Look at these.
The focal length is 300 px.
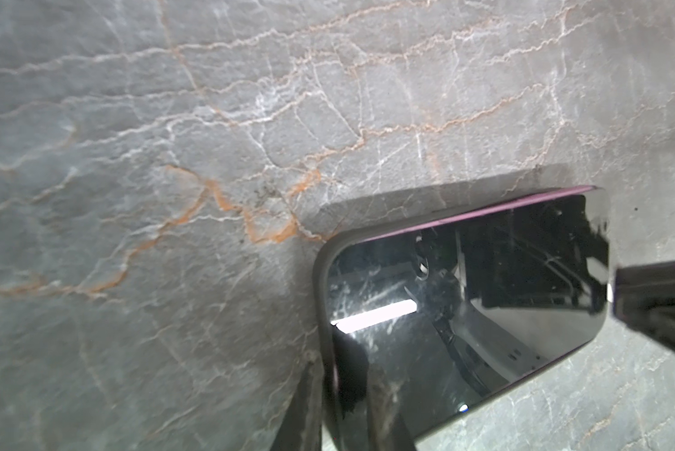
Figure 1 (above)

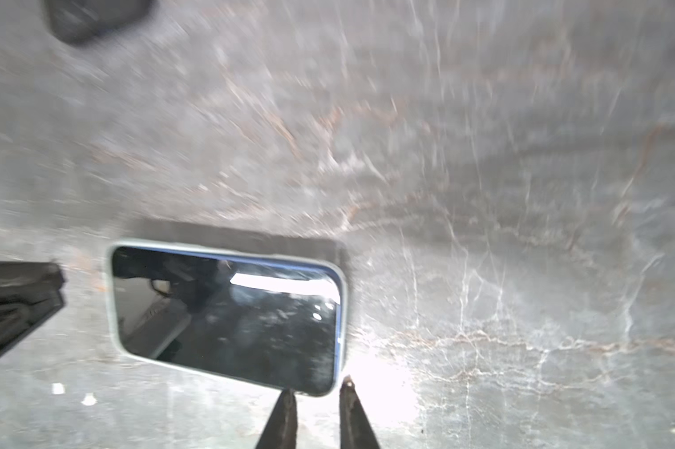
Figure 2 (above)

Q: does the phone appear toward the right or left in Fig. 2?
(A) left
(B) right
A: (A)
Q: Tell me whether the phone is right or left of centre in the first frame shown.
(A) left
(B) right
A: (B)
